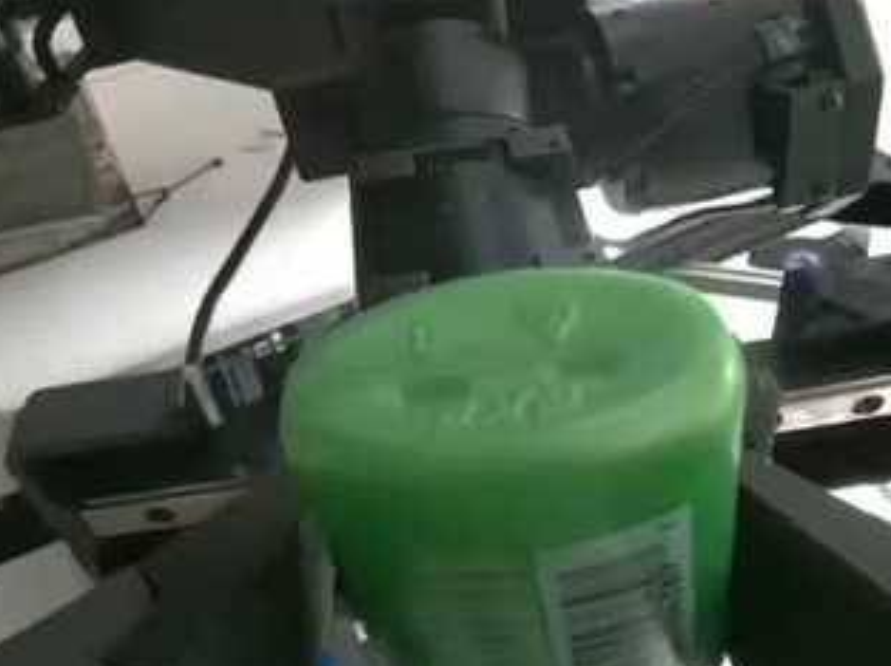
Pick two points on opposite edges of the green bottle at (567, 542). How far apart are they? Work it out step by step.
Real size ≈ 3.5 cm
Opposite edges: (328, 542), (733, 542)
Size in pixels = 733 - 328 = 405 px
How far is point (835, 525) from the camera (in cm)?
8.2
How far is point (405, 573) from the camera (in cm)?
7.7
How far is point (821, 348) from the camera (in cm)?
17.2
